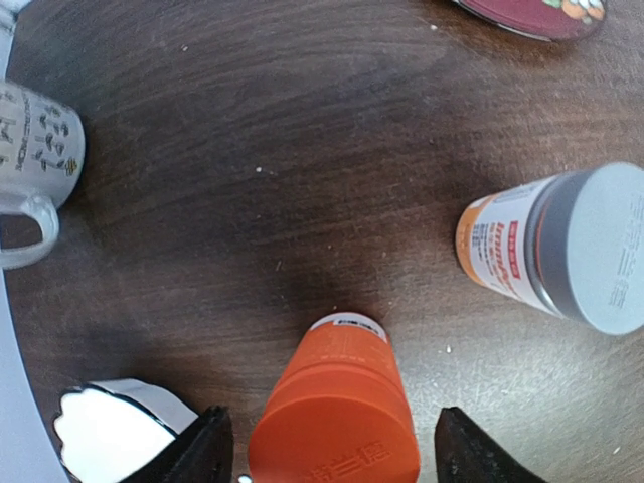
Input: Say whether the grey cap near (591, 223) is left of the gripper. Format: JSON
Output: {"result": false}
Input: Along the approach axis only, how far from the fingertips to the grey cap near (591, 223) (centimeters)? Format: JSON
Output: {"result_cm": 0.7}
